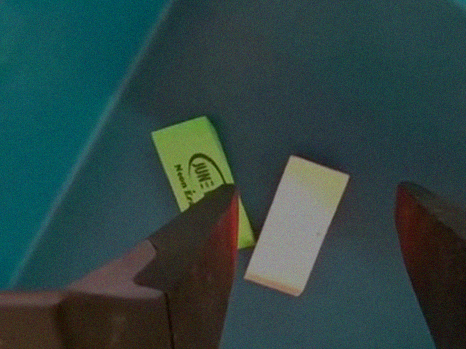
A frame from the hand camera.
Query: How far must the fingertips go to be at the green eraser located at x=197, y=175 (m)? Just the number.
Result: 0.052
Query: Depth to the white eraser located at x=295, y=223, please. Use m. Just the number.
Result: 0.148
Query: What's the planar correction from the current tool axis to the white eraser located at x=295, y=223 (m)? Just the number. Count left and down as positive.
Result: [0.006, 0.027]
